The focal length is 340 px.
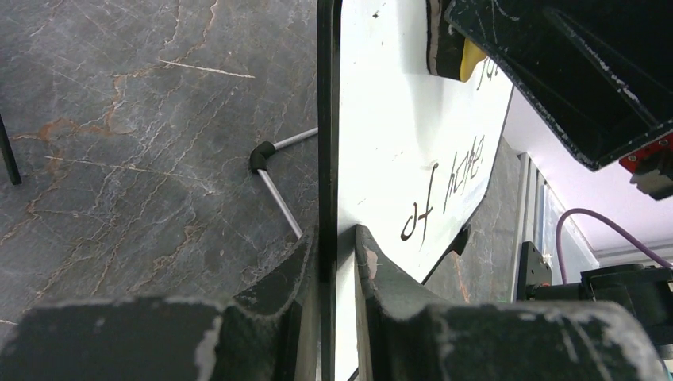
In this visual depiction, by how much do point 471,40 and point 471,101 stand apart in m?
0.11

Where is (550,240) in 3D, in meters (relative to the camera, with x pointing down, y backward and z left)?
(0.080, -0.564, -0.346)

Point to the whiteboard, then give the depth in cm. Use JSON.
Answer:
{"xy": [397, 143], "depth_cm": 15.2}

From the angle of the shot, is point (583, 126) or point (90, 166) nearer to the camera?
point (583, 126)

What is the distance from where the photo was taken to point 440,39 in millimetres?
147

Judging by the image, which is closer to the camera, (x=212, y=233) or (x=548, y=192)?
(x=212, y=233)

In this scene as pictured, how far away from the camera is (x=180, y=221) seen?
0.637 feet

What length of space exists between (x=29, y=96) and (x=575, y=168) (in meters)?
0.73

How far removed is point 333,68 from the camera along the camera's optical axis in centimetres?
9.9

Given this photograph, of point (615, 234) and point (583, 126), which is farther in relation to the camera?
point (615, 234)

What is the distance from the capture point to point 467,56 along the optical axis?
0.15m

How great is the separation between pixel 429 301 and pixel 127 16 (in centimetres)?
24.5

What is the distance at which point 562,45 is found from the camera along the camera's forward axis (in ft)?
0.37

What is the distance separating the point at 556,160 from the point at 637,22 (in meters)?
0.60

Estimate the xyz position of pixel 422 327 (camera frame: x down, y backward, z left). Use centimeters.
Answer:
(1.5, -3.7, -0.9)

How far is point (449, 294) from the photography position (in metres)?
0.34

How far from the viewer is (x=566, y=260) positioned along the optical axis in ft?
1.91

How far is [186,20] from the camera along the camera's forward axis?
239mm

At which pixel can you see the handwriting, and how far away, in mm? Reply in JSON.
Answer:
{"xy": [431, 189], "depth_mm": 215}
